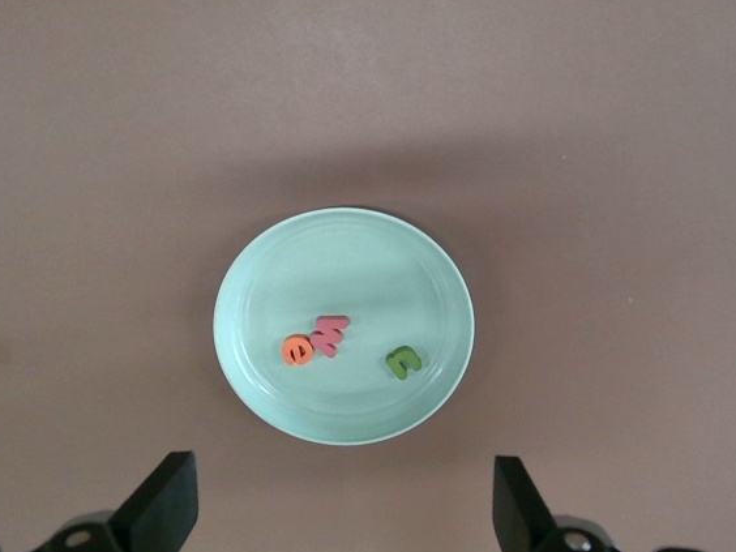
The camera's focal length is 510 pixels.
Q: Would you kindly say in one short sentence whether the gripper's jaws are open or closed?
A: The gripper's jaws are open.
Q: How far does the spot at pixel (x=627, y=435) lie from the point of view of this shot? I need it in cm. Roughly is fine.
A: 44 cm.
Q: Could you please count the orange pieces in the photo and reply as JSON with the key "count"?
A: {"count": 1}
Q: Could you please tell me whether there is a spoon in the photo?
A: No, there isn't.
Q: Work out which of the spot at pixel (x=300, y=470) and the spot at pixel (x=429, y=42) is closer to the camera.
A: The spot at pixel (x=429, y=42).
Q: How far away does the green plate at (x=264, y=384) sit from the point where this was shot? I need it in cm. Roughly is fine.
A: 42 cm.
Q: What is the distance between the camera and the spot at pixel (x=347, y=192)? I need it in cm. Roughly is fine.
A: 38 cm.
